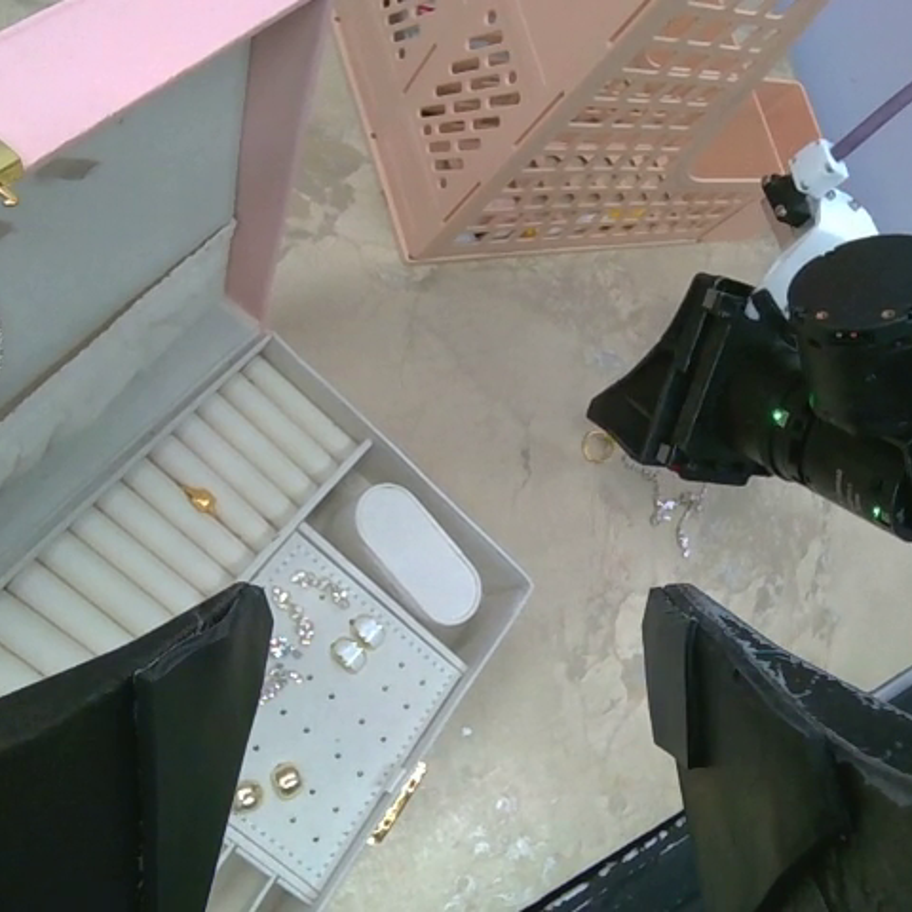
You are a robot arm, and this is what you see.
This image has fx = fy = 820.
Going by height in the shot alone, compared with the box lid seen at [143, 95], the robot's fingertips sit lower.
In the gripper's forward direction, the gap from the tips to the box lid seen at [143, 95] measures 9.0 cm.
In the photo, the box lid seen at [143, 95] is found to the left of the gripper.
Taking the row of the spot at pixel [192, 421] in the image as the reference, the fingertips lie below it.
